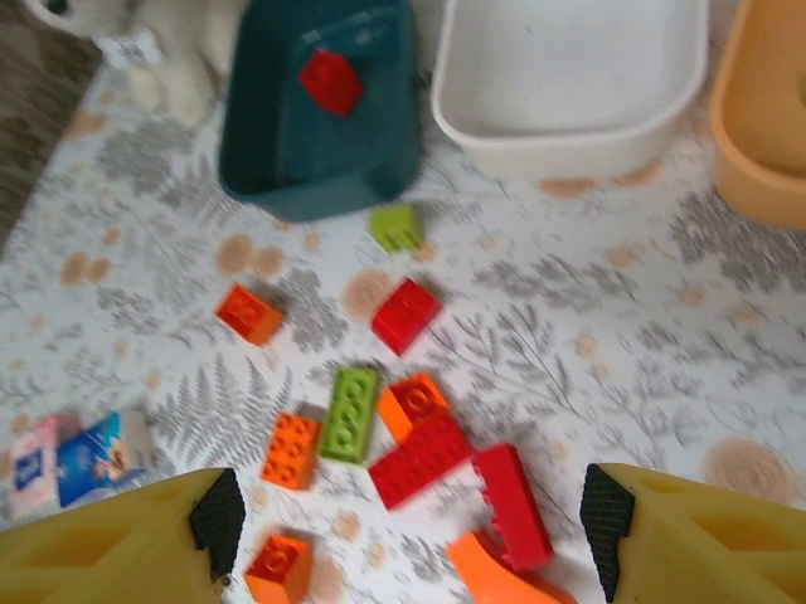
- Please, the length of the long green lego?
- 6.5 cm
